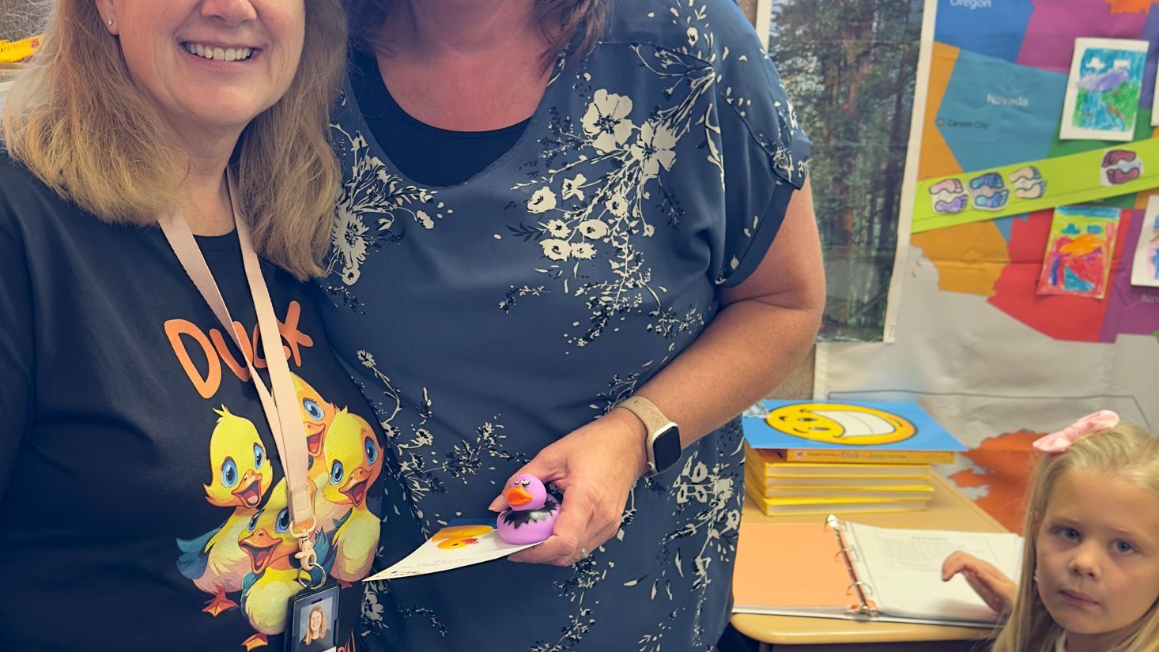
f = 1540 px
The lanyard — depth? about 4.2 ft
